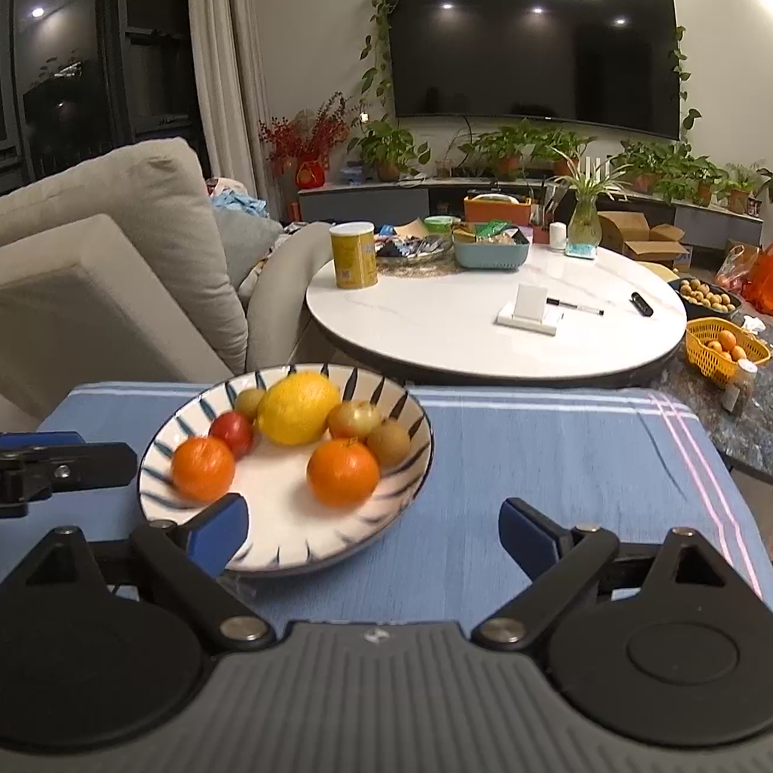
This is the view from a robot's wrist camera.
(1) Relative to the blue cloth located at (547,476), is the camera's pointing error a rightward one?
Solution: no
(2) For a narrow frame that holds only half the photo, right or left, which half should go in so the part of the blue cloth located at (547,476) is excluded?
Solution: left
